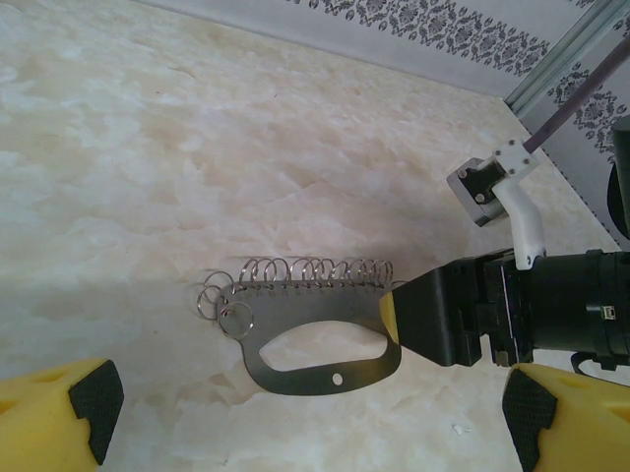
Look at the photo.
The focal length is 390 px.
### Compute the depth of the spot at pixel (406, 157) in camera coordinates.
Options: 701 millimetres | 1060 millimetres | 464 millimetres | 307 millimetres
464 millimetres

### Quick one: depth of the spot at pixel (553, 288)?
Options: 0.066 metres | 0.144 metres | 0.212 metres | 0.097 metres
0.212 metres

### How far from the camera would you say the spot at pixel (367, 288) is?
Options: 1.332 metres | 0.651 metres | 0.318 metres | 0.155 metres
0.318 metres

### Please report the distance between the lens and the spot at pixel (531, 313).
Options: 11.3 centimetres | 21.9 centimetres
21.9 centimetres

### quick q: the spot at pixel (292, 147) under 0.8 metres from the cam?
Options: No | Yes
Yes

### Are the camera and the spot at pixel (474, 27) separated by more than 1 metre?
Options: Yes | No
No

